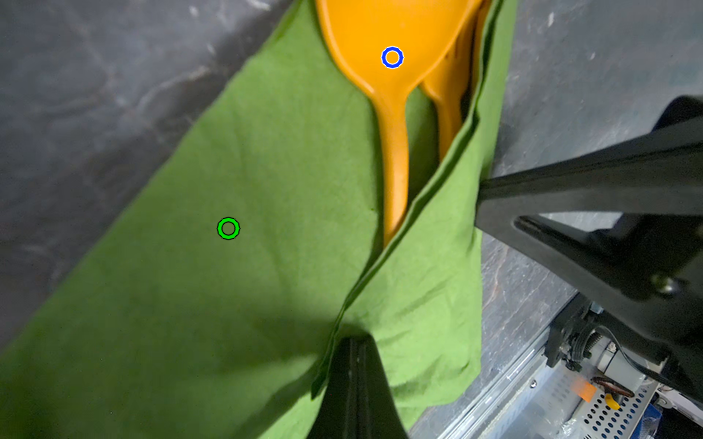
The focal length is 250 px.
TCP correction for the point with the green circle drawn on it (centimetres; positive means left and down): 3.0, -5.8
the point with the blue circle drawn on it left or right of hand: right
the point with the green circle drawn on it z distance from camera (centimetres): 5.8
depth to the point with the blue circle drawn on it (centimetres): 6.1
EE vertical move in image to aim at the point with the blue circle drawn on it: up
